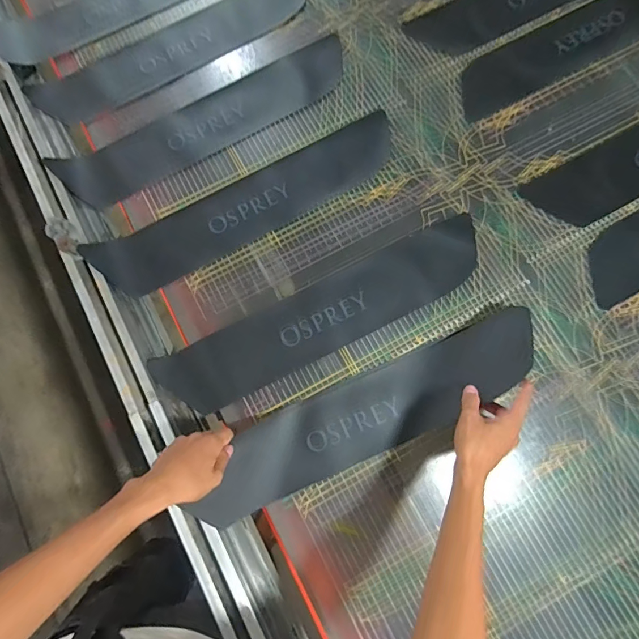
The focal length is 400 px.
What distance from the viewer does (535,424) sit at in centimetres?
61.6

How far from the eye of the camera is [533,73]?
75.0 cm

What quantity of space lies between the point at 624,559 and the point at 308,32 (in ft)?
3.426

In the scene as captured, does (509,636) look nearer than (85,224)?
Yes

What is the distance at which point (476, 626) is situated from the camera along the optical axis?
1.269 feet

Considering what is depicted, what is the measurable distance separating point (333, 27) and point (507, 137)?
1.325 feet

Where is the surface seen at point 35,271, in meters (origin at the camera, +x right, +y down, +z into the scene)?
(-1.014, -0.171, 1.432)

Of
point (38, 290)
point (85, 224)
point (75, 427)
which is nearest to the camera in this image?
point (85, 224)

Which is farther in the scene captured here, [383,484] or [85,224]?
[85,224]

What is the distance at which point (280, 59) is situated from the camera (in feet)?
2.570

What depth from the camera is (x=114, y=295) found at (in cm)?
65.3

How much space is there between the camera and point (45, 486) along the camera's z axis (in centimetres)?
124.3

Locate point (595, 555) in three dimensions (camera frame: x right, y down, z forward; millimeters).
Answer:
(401, 343, 582)

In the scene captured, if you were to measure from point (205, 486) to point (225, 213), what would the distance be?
44.3cm

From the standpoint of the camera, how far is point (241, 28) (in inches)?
31.34

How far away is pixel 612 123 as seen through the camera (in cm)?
72.3

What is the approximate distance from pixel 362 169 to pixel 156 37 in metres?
0.502

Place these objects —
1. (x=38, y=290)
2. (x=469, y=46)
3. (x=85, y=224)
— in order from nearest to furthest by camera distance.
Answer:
1. (x=85, y=224)
2. (x=469, y=46)
3. (x=38, y=290)

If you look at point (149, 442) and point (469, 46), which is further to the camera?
point (469, 46)

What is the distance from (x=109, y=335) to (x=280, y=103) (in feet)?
1.694

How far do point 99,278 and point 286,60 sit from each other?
54.3cm

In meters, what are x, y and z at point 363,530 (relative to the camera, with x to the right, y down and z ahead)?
(0.065, 0.312, 0.591)

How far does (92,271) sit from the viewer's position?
0.657 metres
